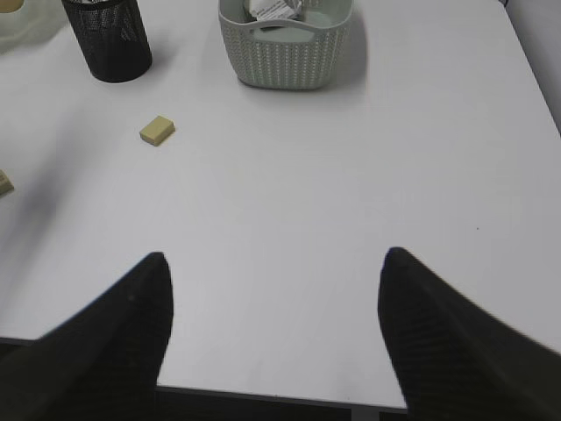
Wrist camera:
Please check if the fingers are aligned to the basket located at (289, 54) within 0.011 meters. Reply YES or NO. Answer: NO
